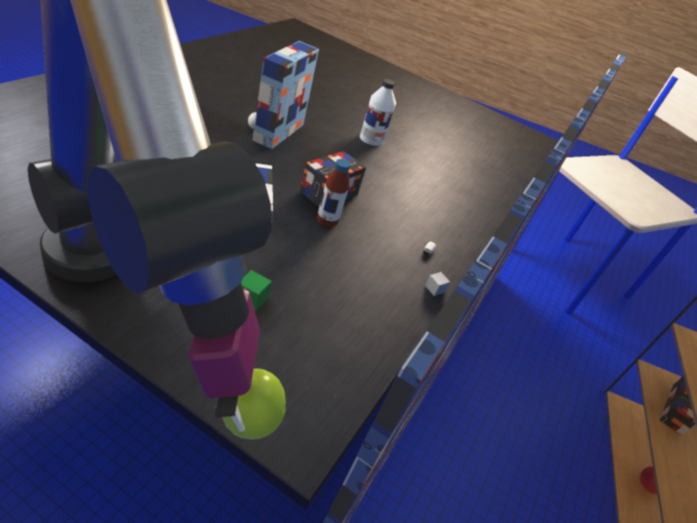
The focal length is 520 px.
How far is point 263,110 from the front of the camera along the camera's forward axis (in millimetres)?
1224

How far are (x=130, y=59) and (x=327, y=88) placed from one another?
125.4cm

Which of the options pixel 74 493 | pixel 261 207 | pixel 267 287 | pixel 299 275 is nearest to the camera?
pixel 261 207

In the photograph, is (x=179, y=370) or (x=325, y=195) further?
(x=325, y=195)

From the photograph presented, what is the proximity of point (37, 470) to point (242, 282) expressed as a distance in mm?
765

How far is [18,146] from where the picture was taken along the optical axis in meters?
1.047

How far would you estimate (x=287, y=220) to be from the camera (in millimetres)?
1079

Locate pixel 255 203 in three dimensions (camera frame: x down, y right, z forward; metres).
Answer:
(-0.049, -0.078, 0.442)

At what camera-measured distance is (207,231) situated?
41.6 centimetres

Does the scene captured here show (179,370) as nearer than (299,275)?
Yes

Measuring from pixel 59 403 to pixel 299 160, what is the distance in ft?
2.805

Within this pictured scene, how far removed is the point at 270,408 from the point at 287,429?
0.541ft

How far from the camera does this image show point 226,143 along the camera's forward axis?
462 mm

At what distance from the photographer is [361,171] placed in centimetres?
115.8

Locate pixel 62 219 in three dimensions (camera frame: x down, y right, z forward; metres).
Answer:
(-0.060, -0.405, 0.741)

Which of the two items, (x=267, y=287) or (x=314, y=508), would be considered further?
(x=314, y=508)

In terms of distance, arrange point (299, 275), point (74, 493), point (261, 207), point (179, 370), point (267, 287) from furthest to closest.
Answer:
1. point (74, 493)
2. point (299, 275)
3. point (267, 287)
4. point (179, 370)
5. point (261, 207)

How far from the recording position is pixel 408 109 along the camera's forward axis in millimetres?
1654

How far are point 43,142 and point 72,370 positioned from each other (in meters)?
0.629

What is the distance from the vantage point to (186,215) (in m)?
0.401

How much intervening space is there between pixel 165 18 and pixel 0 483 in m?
1.155

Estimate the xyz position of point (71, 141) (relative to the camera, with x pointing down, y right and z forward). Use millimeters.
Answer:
(-156, -360, 681)

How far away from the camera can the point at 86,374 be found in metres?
1.393
